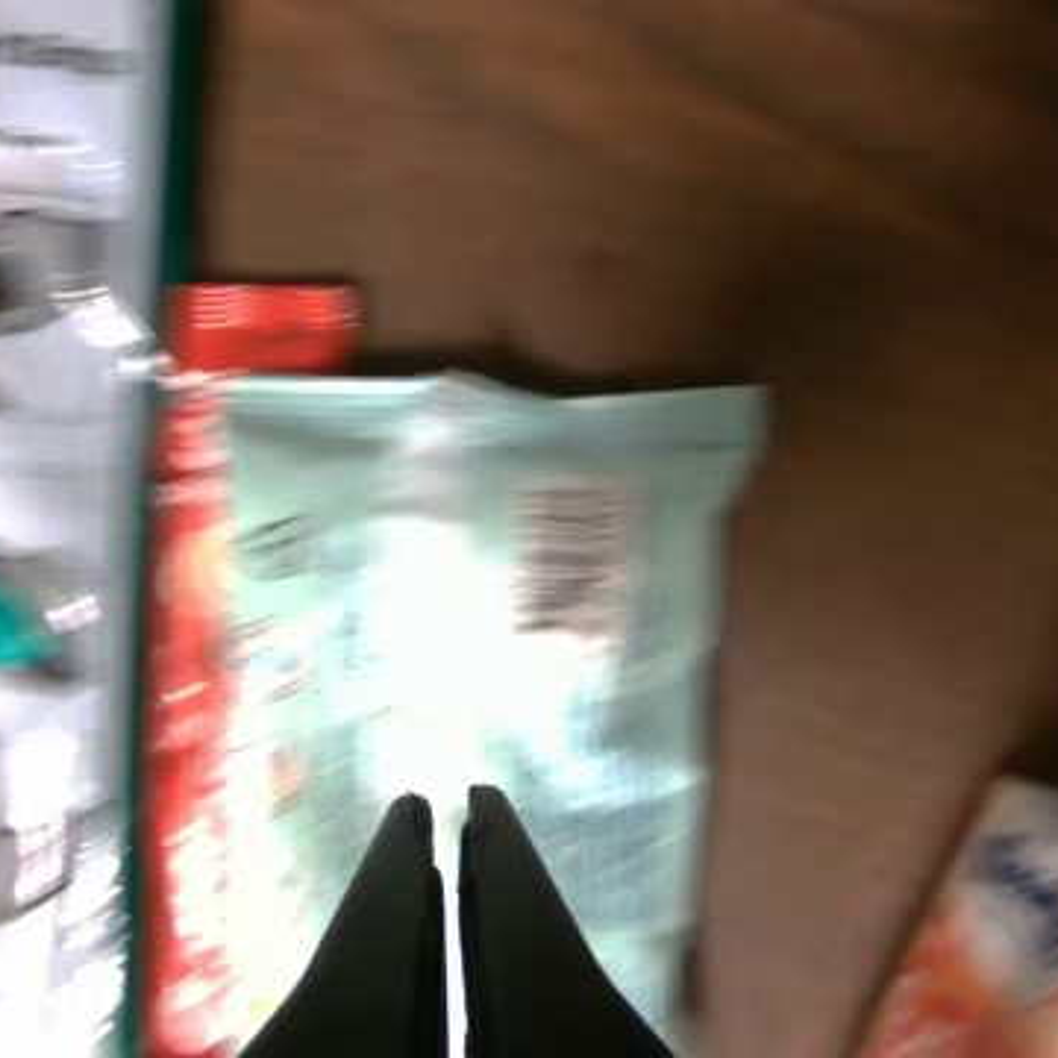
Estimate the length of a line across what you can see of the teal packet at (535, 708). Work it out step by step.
True size ≈ 8.2 cm
Edge pixels: (236, 708), (703, 708)
Apparent size = 703 - 236 = 467 px
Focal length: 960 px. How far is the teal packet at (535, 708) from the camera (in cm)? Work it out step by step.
Distance = focal length * true size / apparent size = 960 * 8.2 / 467 = 16.9 cm
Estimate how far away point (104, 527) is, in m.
0.166
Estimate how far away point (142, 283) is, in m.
0.164
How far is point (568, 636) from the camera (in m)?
0.161
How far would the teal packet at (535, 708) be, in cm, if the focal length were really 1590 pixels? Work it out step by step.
Distance = focal length * true size / apparent size = 1590 * 8.2 / 467 = 27.9 cm
